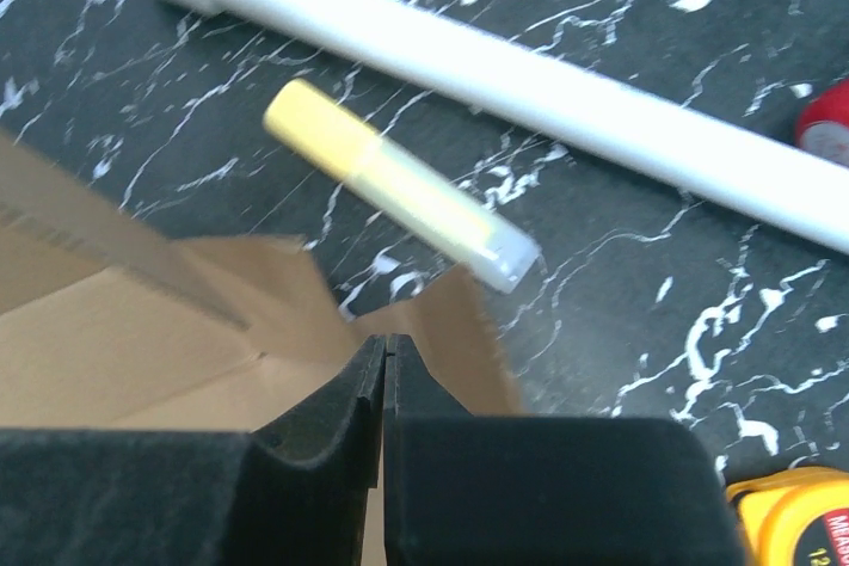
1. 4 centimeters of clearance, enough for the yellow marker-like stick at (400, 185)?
yep
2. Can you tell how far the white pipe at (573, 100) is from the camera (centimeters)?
roughly 18.3 centimeters
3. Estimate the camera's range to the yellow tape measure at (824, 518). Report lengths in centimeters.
roughly 16.5 centimeters
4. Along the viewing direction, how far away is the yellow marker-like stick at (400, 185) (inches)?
roughly 7.7 inches
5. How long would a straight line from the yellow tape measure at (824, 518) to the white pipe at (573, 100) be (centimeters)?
roughly 16.1 centimeters
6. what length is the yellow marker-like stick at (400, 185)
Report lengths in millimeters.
roughly 118 millimeters
